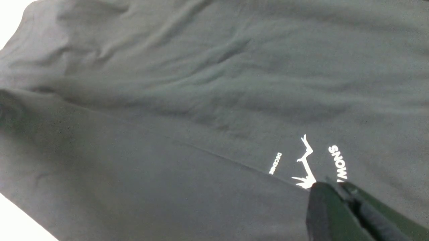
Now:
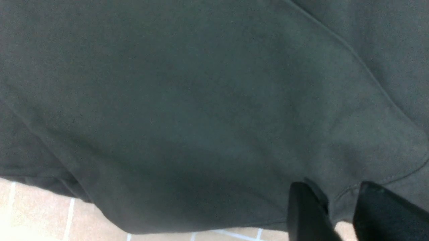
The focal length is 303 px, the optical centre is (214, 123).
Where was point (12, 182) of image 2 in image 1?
out of view
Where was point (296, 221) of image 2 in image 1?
on the gripper
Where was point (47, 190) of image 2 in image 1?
out of view
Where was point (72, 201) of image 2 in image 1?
out of view
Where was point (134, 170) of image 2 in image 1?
out of view
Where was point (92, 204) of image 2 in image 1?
out of view
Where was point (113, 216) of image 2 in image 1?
out of view
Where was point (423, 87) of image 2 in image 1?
out of view
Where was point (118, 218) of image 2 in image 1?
out of view
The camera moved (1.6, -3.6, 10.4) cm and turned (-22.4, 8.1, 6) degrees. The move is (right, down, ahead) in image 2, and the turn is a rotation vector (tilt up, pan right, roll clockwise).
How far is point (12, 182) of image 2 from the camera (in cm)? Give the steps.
Match in image 1: out of view, so can't triangulate
Depth ~ 24.4 cm
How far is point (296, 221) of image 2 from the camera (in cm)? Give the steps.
Match in image 1: it moves with the camera, so can't triangulate
Depth ~ 9.5 cm
